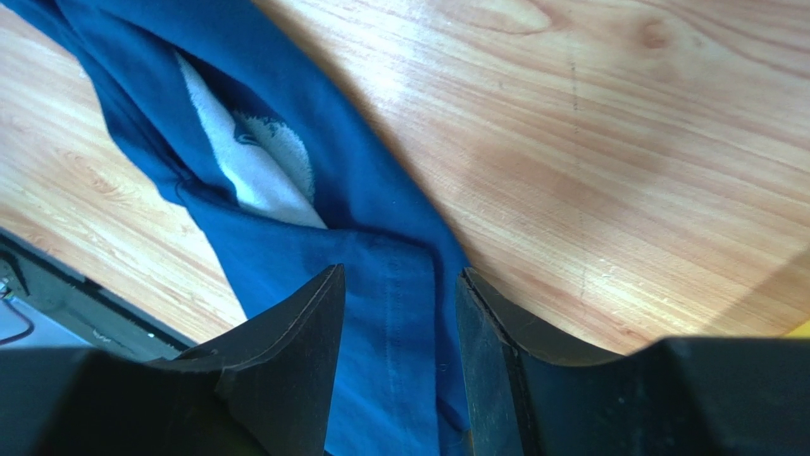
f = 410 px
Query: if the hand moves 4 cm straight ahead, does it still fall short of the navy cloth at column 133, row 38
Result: yes
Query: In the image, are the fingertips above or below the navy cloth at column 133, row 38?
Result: The fingertips appear below the navy cloth at column 133, row 38 in the image.
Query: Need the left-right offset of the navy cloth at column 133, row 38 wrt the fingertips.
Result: 0.122 m to the left, approximately.
